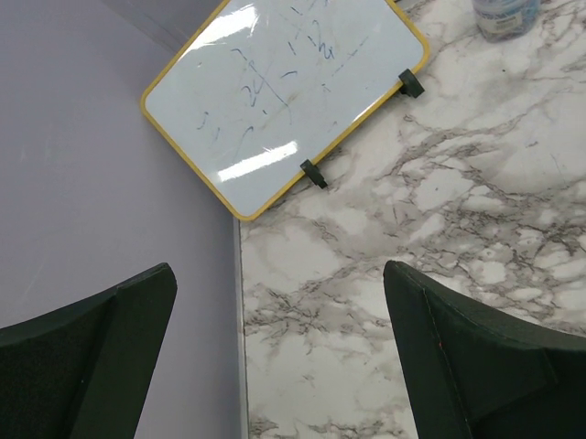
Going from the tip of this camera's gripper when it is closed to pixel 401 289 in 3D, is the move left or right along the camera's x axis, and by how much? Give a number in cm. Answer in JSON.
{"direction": "right", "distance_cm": 4.5}

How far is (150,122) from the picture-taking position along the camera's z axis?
0.453 m

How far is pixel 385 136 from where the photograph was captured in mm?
421

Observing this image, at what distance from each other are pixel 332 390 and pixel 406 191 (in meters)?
0.228

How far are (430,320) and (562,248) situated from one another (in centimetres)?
28.3

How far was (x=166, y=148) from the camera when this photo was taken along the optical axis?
477 millimetres

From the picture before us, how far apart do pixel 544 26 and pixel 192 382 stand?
1.770 feet

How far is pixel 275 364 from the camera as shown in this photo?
0.423 metres

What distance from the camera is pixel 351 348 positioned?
38.1 centimetres

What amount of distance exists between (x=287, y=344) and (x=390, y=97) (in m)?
0.319

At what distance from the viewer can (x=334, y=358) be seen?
0.388 m

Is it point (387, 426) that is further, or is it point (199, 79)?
point (199, 79)

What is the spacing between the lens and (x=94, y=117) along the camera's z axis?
0.395 metres

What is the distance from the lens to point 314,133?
0.424 meters

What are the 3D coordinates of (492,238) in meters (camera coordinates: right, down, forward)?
(0.185, 0.013, 0.338)

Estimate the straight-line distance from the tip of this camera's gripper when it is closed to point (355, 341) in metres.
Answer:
0.264

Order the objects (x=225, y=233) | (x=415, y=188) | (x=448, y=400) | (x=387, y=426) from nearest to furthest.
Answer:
(x=448, y=400), (x=387, y=426), (x=415, y=188), (x=225, y=233)

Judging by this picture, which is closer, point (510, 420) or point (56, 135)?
point (510, 420)

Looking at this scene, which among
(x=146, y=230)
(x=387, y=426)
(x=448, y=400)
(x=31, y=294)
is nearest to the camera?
(x=448, y=400)

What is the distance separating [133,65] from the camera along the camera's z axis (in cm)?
46.6

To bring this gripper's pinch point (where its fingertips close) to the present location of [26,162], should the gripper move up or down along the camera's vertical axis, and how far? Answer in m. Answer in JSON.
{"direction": "up", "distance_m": 0.075}

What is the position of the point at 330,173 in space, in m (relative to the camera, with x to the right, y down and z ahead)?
(0.042, -0.064, 0.448)

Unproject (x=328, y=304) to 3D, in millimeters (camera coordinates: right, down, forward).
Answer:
(36, 90, 407)

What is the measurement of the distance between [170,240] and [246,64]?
0.758 ft

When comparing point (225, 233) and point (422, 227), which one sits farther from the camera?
point (225, 233)

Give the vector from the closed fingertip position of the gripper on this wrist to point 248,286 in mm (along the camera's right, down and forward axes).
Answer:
(-55, 63, 321)

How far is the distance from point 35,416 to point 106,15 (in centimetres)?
52.0
